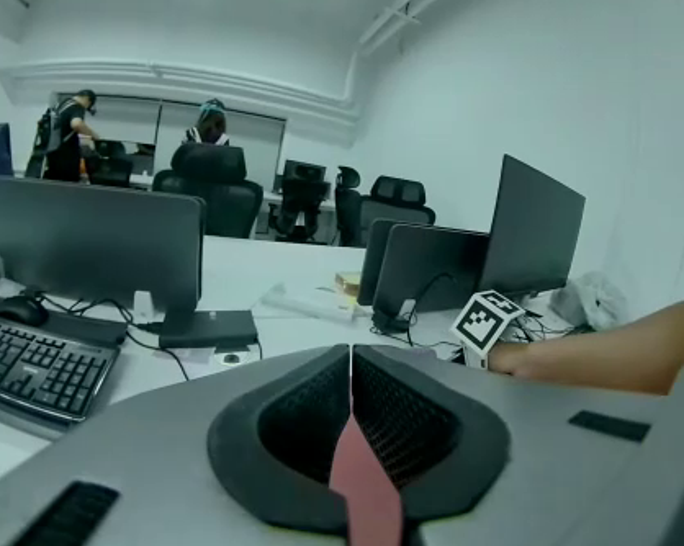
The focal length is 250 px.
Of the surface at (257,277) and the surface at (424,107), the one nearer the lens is the surface at (257,277).
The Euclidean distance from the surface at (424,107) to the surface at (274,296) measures 220 cm.
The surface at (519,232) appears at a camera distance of 55 cm.
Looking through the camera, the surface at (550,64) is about 80 cm away.
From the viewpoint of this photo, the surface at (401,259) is 58 cm away.
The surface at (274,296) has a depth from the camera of 61 cm.
